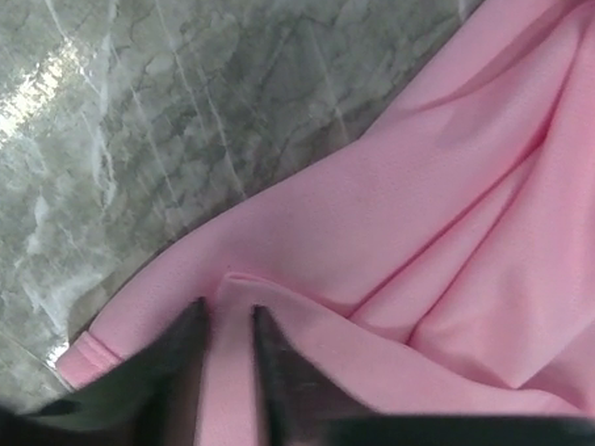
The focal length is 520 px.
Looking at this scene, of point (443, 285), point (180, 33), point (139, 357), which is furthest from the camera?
point (443, 285)

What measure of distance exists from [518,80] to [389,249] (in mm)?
57

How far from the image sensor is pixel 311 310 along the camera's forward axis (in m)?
0.154

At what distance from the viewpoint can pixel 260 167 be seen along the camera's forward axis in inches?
6.03

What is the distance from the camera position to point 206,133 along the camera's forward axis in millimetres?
146

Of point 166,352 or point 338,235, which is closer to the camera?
point 166,352

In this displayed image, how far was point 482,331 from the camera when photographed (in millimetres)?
167

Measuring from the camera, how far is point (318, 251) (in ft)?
0.485

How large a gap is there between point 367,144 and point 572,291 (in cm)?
7.7

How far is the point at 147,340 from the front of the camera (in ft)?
0.481

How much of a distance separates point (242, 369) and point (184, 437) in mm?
56

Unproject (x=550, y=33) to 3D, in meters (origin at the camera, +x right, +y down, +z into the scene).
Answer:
(0.068, -0.051, 0.149)

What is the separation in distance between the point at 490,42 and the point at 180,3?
8.6 cm

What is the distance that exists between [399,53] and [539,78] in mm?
37

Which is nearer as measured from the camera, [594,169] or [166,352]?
[166,352]

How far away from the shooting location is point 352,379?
16.4 cm

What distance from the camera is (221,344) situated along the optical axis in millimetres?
153

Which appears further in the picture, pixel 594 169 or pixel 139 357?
pixel 594 169

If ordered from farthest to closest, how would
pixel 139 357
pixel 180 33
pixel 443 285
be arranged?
pixel 443 285 > pixel 180 33 > pixel 139 357

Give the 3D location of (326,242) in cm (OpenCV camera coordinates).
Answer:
(0.8, 0.6, 14.7)

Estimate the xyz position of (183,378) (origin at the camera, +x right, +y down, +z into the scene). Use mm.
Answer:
(-22, 31, 98)

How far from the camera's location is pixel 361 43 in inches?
5.81
